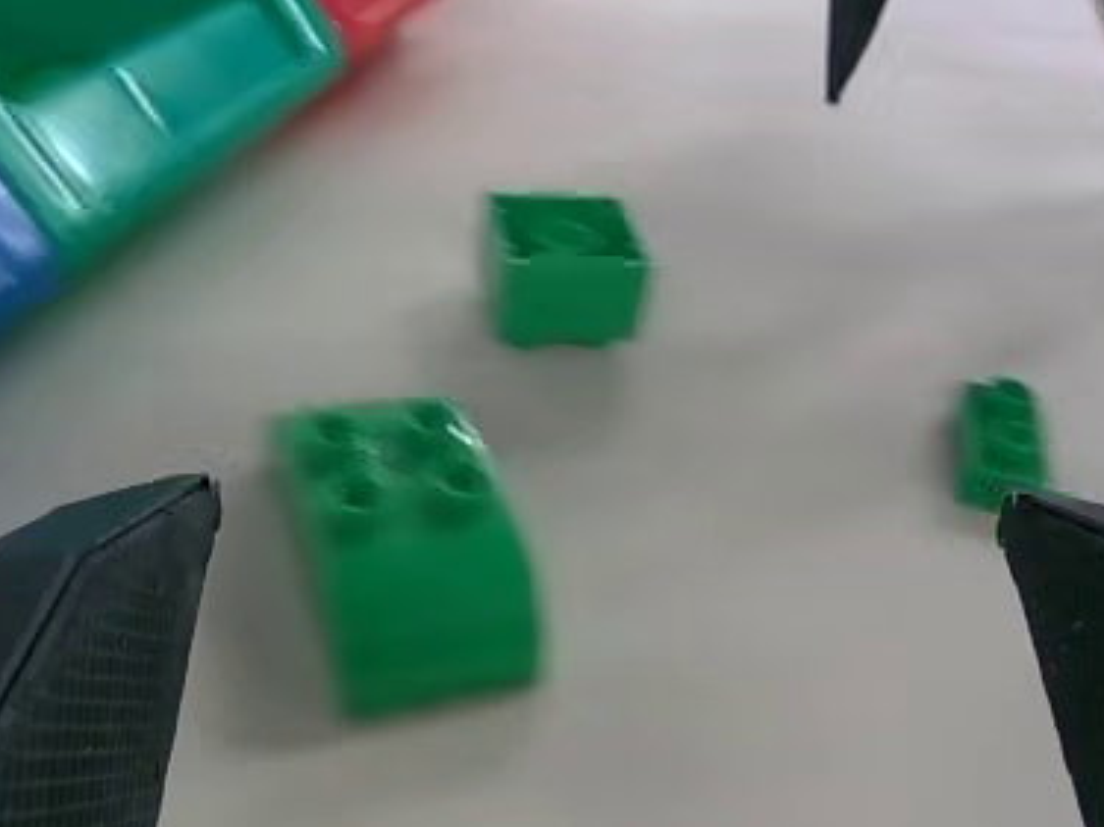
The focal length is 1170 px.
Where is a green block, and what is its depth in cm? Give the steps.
Location: (416, 548)
Edges: (313, 577), (514, 521)
Size in pixels = sqrt((514 - 313)**2 + (577 - 521)**2) = 209 px
Physical size ~ 2.9 cm
Distance from the camera = focal length * physical size / size in pixels = 1170 * 2.9 / 209 = 16.2 cm
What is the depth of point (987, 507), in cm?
20.9
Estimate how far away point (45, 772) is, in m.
0.067
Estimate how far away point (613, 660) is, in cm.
17.0
